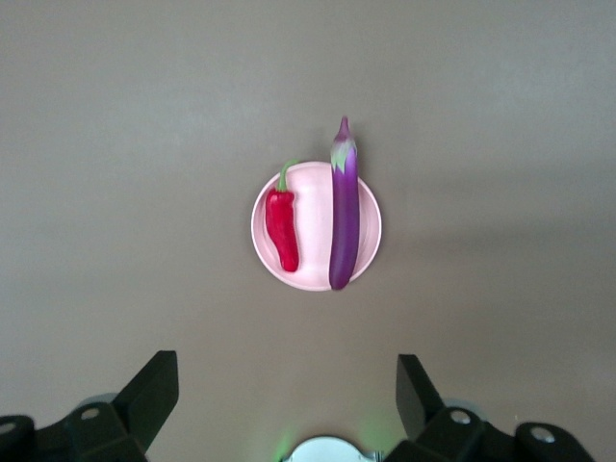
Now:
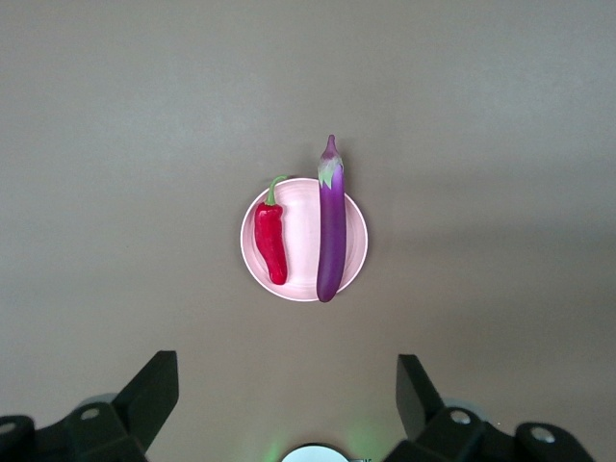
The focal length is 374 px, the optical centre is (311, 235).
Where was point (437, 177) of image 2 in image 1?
[454, 162]
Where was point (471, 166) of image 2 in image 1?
[489, 150]
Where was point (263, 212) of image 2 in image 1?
[274, 197]
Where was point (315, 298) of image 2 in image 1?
[327, 287]
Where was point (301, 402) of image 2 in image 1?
[313, 393]
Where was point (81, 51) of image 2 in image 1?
[89, 34]
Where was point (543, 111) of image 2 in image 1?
[566, 91]
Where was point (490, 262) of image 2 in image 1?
[508, 250]
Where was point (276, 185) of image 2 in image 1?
[288, 170]
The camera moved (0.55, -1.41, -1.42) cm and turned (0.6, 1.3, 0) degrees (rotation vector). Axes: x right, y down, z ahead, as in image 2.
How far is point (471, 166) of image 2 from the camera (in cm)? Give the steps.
Match in image 1: (489, 150)
Lens distortion: small
With the camera's turn undone = (489, 150) rotated by (-0.6, -1.3, 0) degrees = (478, 155)
Parallax in y = 155 - 166 = -11 px
Pixels from centre = 155 - 235 = -80 px
Depth = (focal length * move down - pixels from centre * move ahead) / parallax = (374 * (-1.41) - (-80) * (-1.42)) / (-11) = (-527.34 - 113.6) / (-11) = -640.94 / (-11) = 58.3 cm
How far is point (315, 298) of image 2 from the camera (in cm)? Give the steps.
Match in image 1: (327, 287)
Lens distortion: small
With the camera's turn undone = (327, 287) rotated by (-0.6, -1.3, 0) degrees = (319, 291)
Parallax in y = 291 - 298 = -7 px, too small to triangulate
Estimated depth: about 60.8 cm
